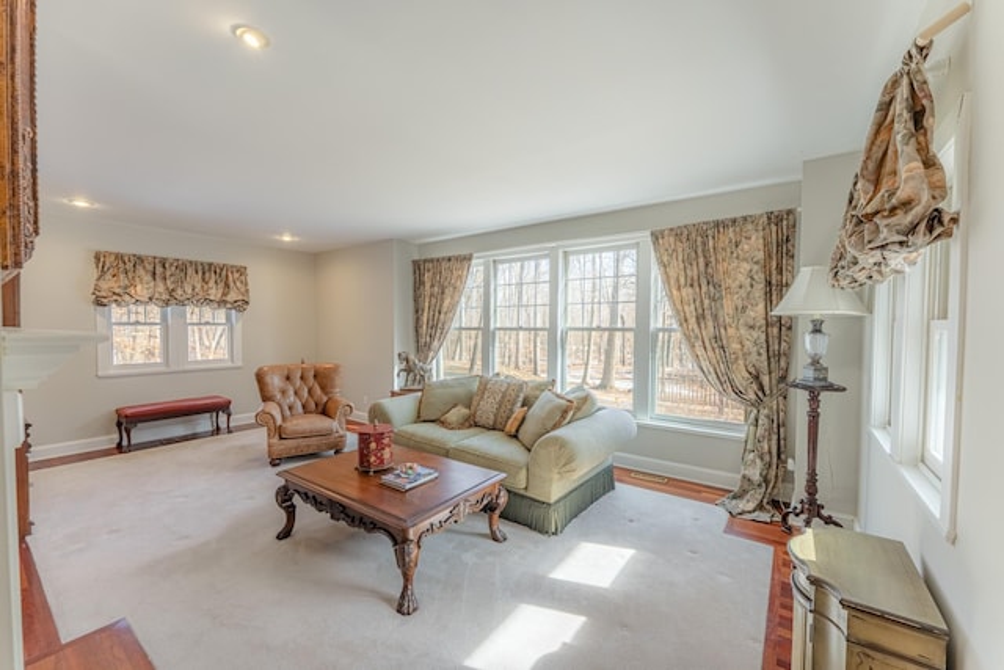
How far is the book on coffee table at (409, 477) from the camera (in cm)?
252.0
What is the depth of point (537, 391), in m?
3.69
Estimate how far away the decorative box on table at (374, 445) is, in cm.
269.5
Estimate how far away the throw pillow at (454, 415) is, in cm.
380.1
